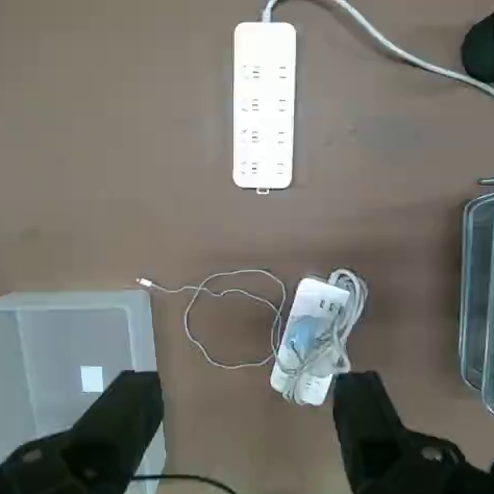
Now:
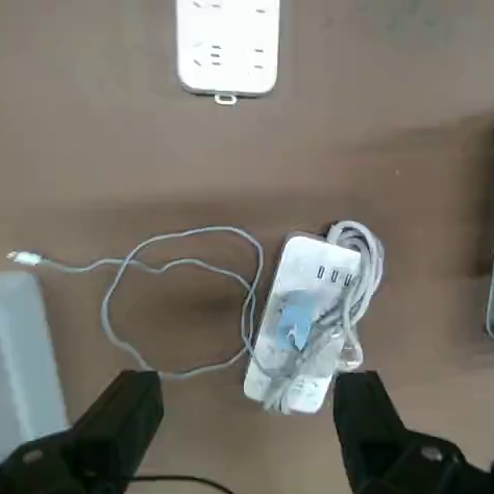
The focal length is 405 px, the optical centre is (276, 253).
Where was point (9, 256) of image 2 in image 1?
[137, 281]
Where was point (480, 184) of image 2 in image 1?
[455, 246]
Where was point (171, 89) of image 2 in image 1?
[229, 185]
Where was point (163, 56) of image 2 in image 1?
[225, 168]
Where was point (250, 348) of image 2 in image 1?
[275, 353]
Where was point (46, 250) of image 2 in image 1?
[155, 278]
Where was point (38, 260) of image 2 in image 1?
[150, 284]
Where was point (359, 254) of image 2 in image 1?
[348, 293]
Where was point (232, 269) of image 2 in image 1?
[265, 298]
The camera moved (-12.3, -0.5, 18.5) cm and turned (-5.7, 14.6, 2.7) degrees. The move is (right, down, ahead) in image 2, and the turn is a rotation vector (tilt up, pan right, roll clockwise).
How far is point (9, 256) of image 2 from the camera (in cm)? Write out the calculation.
Same point in image 1: (137, 281)
Lens distortion: small
Corrected for the turn = (137, 281) rotated by (5.7, -14.6, -2.7) degrees = (9, 252)
Shift in y = 252 − 256 = -4 px, too small to triangulate
Depth by eye ≈ 35.3 cm
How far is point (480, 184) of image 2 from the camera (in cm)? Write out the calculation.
Same point in image 1: (455, 246)
Lens distortion: small
Corrected for the turn = (455, 246) rotated by (5.7, -14.6, -2.7) degrees = (341, 202)
Shift in x = 341 − 480 = -139 px
Pixels from centre = 341 − 276 = 65 px
Depth = (focal length × move right − pixels from centre × move ahead) ÷ shift = (405 × (-12.3) − 65 × 18.5) ÷ (-139) = (-4981.5 − 1202.5) ÷ (-139) = -6184 ÷ (-139) = 44.5 cm
